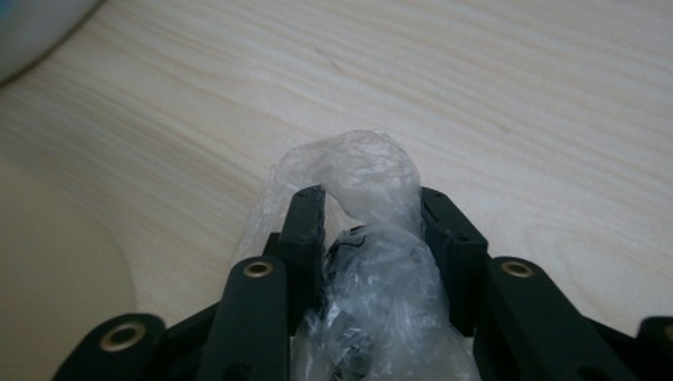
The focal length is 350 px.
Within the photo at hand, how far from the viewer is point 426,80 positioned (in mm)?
168

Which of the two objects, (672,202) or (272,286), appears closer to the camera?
(272,286)

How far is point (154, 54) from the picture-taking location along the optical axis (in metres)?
0.17

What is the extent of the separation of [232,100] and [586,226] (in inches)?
6.42

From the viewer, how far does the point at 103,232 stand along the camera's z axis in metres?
0.14

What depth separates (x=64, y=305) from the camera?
126 mm

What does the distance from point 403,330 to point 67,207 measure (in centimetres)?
14.4

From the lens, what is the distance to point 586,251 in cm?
13.4

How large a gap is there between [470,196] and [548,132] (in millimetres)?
51

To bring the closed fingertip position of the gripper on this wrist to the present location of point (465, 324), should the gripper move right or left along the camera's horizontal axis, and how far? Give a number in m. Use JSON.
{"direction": "right", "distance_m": 0.021}

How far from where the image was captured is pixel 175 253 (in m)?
0.14

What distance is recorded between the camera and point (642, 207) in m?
0.14

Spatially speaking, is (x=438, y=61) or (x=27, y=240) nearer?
(x=27, y=240)

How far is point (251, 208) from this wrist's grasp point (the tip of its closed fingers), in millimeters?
49

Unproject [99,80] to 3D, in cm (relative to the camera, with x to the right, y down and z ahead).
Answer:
(-11.7, -5.5, 16.9)

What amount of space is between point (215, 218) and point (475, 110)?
0.13 m

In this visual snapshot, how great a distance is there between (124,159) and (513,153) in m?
0.17

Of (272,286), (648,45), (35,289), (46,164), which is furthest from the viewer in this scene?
(648,45)

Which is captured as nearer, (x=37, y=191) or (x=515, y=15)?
(x=37, y=191)

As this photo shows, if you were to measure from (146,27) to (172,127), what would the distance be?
0.07 m

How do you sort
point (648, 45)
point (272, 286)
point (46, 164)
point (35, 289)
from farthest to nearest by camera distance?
point (648, 45)
point (46, 164)
point (35, 289)
point (272, 286)

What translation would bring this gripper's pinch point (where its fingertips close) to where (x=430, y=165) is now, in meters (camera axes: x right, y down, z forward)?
(0.033, -0.019, 0.037)

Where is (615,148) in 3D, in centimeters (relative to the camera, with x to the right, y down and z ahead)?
(12.5, -1.9, 15.3)

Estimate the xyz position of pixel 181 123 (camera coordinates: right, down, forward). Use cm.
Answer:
(-7.1, -3.2, 15.9)

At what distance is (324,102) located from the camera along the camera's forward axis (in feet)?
0.54

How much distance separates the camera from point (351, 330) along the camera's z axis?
0.253 feet

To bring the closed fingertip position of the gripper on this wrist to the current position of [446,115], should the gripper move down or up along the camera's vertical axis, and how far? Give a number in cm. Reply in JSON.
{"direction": "up", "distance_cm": 4.4}
